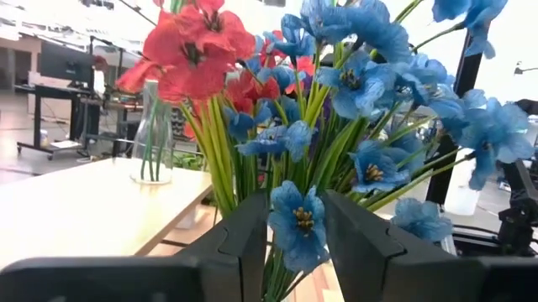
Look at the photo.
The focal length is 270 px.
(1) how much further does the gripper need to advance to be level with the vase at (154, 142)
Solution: 27.1 cm
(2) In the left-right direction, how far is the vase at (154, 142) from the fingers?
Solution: Left: 17.7 cm
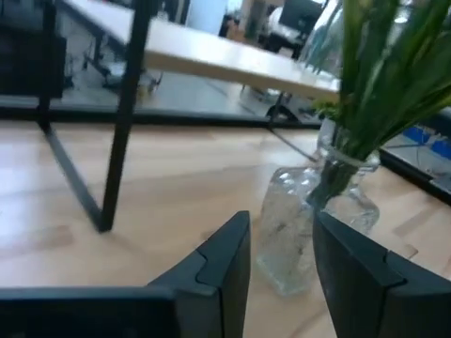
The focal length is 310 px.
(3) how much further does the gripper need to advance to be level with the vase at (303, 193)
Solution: 10.2 cm
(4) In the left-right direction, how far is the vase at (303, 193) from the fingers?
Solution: Right: 2.4 cm
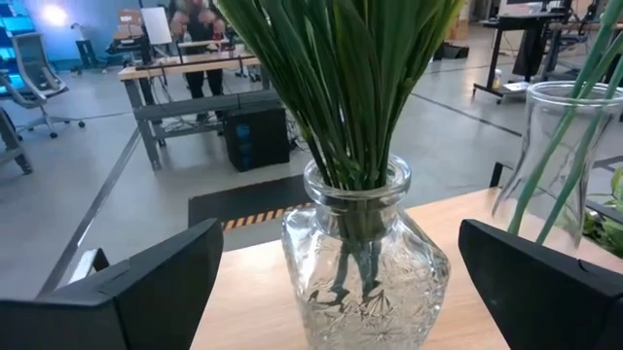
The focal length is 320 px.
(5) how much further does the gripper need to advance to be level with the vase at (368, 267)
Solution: 1.2 cm
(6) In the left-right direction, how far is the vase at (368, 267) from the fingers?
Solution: Right: 1.2 cm
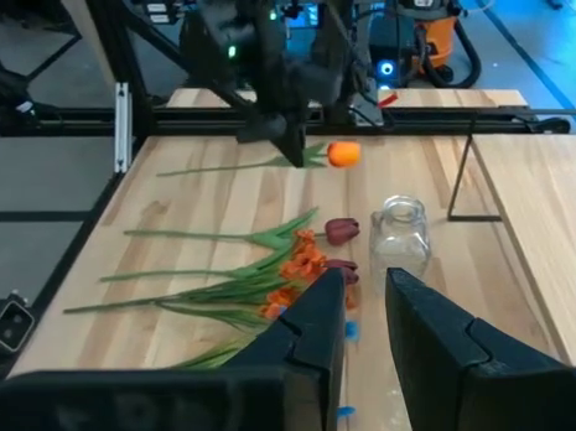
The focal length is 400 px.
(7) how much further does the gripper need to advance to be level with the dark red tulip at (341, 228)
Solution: 41.2 cm
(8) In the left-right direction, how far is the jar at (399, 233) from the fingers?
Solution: Right: 5.9 cm
